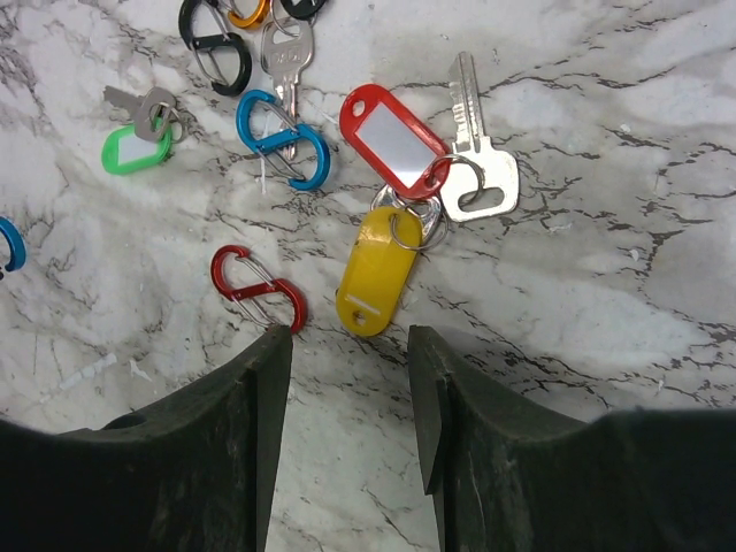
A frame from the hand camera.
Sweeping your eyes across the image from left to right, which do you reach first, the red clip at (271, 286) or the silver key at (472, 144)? The red clip
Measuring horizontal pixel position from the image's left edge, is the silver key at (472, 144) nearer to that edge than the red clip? No
